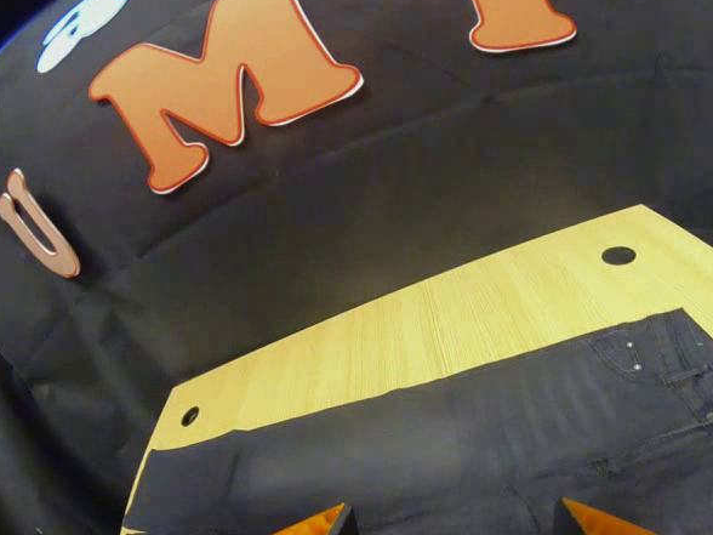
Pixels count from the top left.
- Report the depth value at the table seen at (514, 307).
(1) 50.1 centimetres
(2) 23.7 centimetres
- (1) 50.1 centimetres
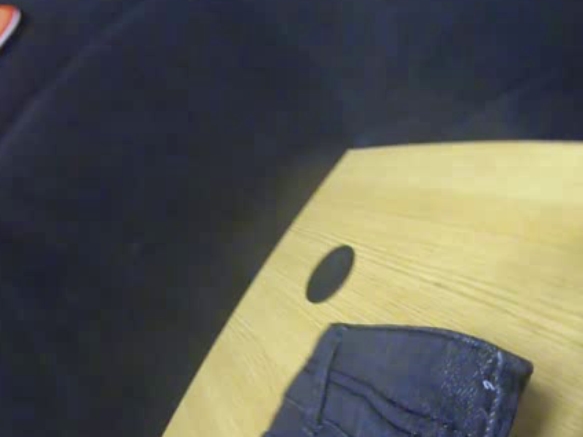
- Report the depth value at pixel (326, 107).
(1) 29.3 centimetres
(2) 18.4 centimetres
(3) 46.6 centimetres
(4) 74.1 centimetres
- (3) 46.6 centimetres
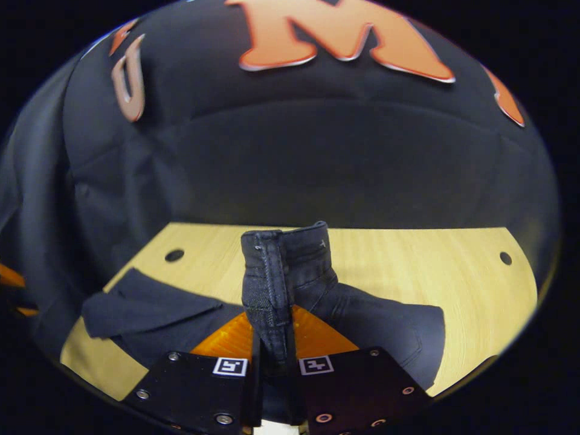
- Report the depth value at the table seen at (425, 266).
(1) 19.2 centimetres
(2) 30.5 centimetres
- (2) 30.5 centimetres
